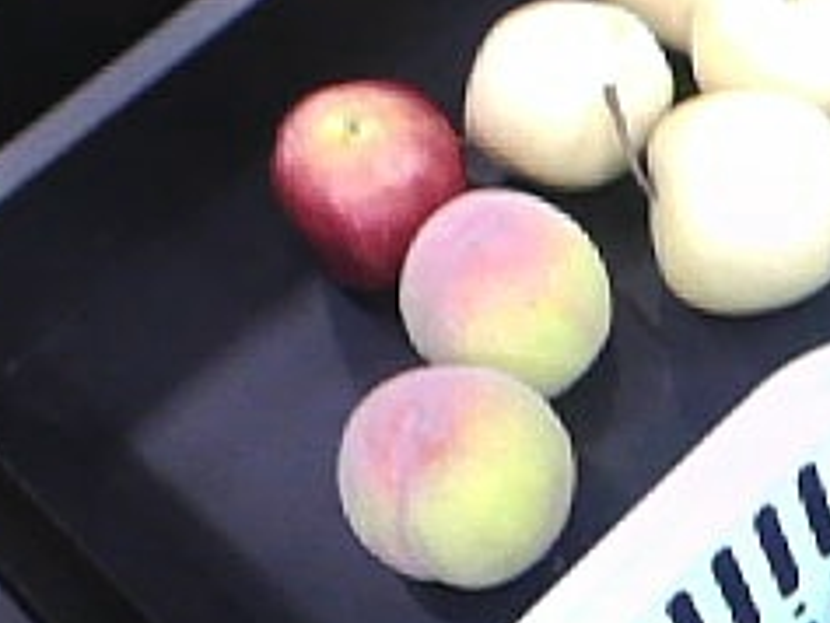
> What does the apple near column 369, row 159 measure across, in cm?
I'd say 6.6 centimeters.
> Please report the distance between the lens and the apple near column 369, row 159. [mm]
It's about 647 millimeters away.
